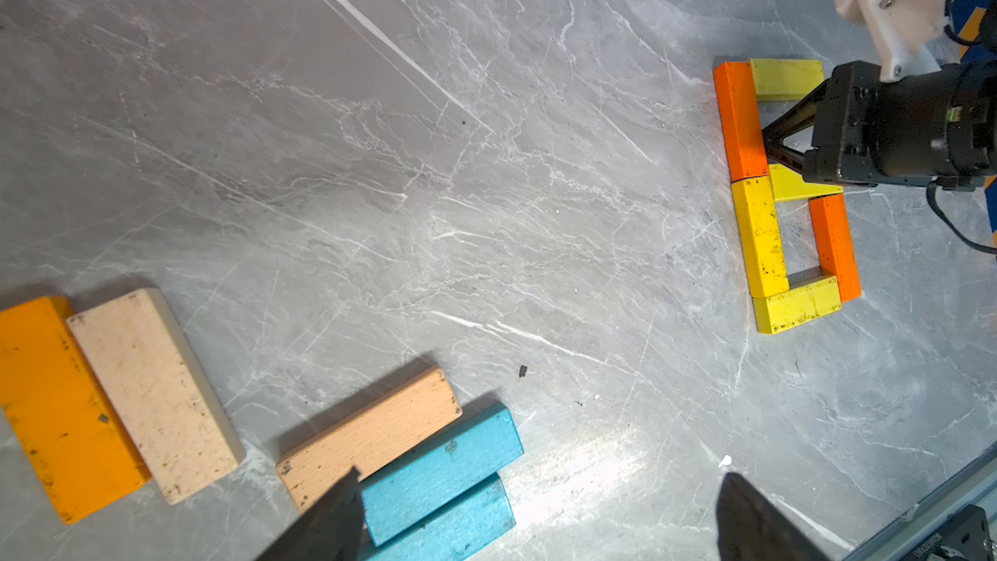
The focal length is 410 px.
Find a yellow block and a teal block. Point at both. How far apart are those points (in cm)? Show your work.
Yellow block: pixel (757, 219), depth ≈ 33.1 cm
Teal block: pixel (461, 455), depth ≈ 23.3 cm
Offset across the image ≈ 25.9 cm
Depth offset = 33.1 - 23.3 = 9.8 cm
Straight-line distance = √(offset across the image² + depth offset²) = √(25.9² + 9.8²) = 27.7 cm
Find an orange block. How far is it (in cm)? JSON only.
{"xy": [733, 75], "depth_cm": 33.2}
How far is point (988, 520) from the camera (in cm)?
45.1
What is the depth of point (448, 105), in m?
0.256
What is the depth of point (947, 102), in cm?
22.2
